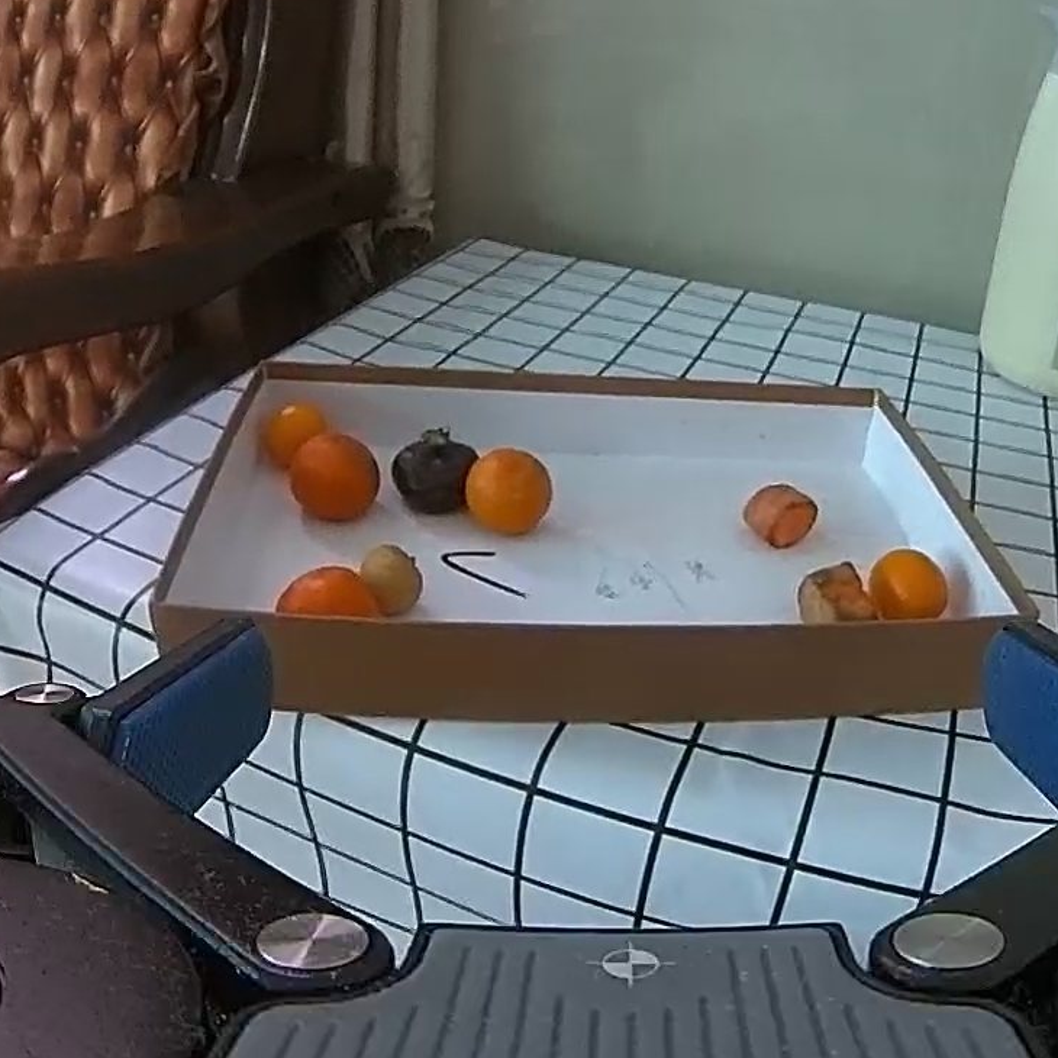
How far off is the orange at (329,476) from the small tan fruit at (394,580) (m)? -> Straight line: 0.085 m.
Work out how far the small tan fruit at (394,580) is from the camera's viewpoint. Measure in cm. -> Its depth is about 42.1 cm.
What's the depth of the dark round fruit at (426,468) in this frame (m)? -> Roughly 0.500 m from the viewpoint.
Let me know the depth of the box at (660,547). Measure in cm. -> Maybe 49.8 cm.
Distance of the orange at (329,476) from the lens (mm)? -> Roughly 485 mm.
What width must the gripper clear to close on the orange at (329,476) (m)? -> It measures about 0.042 m.
